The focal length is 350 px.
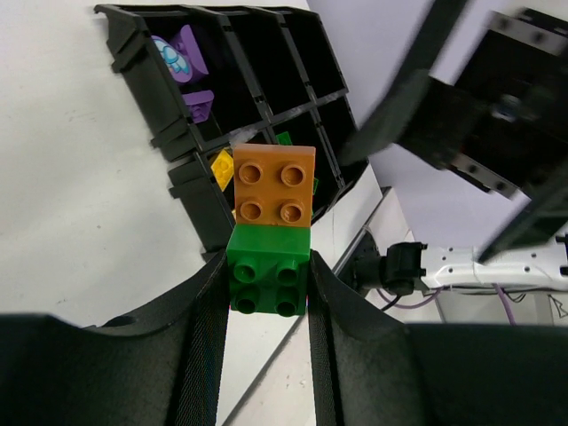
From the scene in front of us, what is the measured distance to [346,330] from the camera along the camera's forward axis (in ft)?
0.221

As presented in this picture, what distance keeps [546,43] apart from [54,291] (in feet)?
1.317

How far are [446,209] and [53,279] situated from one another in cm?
80.0

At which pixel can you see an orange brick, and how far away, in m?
(273, 185), 0.135 m

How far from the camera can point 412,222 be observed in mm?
900

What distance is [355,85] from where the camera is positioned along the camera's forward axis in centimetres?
78.1

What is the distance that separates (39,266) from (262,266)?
272 mm

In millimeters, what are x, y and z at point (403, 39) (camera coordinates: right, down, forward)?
(239, -348, 683)

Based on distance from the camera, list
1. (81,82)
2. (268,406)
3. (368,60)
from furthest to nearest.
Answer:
(368,60)
(268,406)
(81,82)

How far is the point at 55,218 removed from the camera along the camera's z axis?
31.8cm

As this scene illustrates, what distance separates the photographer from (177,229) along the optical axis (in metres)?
0.412

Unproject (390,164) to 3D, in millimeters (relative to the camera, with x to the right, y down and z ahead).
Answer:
(262, -123, 841)

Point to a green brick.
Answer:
(266, 277)

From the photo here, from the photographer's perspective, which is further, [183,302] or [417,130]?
[417,130]

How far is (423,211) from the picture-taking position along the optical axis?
2.846 feet

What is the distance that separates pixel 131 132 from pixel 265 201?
309 mm

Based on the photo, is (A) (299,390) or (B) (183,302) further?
(A) (299,390)

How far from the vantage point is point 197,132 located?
352mm

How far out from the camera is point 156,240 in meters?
0.391
